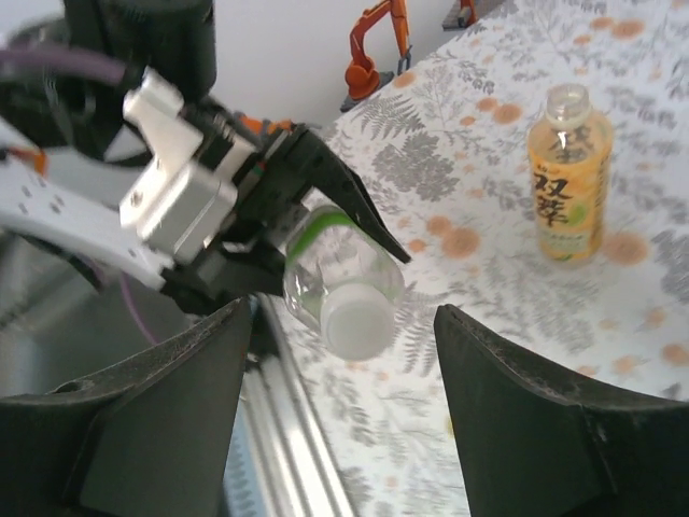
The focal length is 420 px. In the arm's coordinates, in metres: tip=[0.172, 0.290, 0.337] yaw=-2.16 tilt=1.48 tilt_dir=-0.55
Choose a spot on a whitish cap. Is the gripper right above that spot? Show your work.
Whitish cap: pixel (355, 323)
Going straight down, the gripper lands at: (382, 352)
Gap right in the image ≈ -0.007 m
Gap up in the image ≈ 0.010 m
Image right, in the arm's axes = (cos(yaw), sin(yaw)) = (cos(-2.16), sin(-2.16)) = (-0.556, -0.831)
Image up, in the arm's axes = (-sin(yaw), cos(yaw)) = (0.831, -0.556)
Move = gap right * image right + gap up * image up = -0.007 * (-0.556, -0.831) + 0.010 * (0.831, -0.556) = (0.012, 0.000) m
Target = tip + move = (0.172, 0.290) + (0.012, 0.000) = (0.184, 0.290) m
Length of the move = sqrt(0.012^2 + 0.000^2) = 0.012 m
Lined up (within 0.02 m)? 0.012 < 0.02, so yes
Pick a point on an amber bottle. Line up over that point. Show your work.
Amber bottle: pixel (567, 178)
Going straight down, the gripper lands at: (382, 352)
Gap right in the image ≈ 0.118 m
Gap up in the image ≈ 0.176 m
Image right, in the arm's axes = (cos(yaw), sin(yaw)) = (cos(-2.16), sin(-2.16)) = (-0.556, -0.831)
Image up, in the arm's axes = (-sin(yaw), cos(yaw)) = (0.831, -0.556)
Move = gap right * image right + gap up * image up = 0.118 * (-0.556, -0.831) + 0.176 * (0.831, -0.556) = (0.081, -0.196) m
Target = tip + move = (0.172, 0.290) + (0.081, -0.196) = (0.253, 0.094) m
Length of the move = sqrt(0.081^2 + (-0.196)^2) = 0.212 m
Lined up before the move (within 0.02 m)? 0.212 >= 0.02, so no
